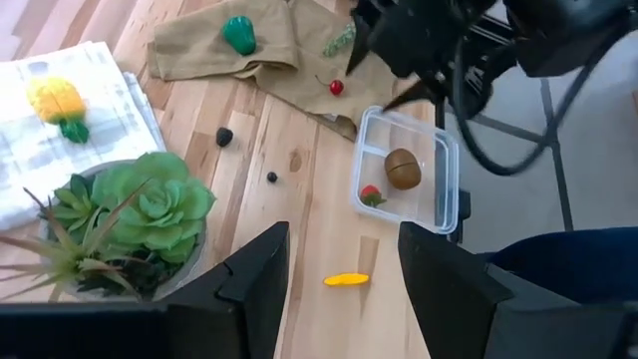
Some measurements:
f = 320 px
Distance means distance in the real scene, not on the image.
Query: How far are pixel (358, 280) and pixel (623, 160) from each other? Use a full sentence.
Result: The real-world distance between pixel (358, 280) and pixel (623, 160) is approximately 2.77 meters.
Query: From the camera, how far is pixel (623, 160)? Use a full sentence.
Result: In camera coordinates, pixel (623, 160) has a depth of 2.26 meters.
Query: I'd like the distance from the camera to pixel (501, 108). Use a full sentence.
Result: The image puts pixel (501, 108) at a depth of 2.02 meters.
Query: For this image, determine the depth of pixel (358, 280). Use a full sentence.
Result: The image puts pixel (358, 280) at a depth of 0.46 meters.
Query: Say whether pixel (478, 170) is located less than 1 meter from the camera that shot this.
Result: no
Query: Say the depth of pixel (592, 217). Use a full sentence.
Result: Along the camera's viewing axis, pixel (592, 217) is 1.97 meters out.
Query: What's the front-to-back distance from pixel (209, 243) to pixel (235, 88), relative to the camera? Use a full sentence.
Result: Measured from the camera, pixel (235, 88) sits behind pixel (209, 243) by 0.08 meters.
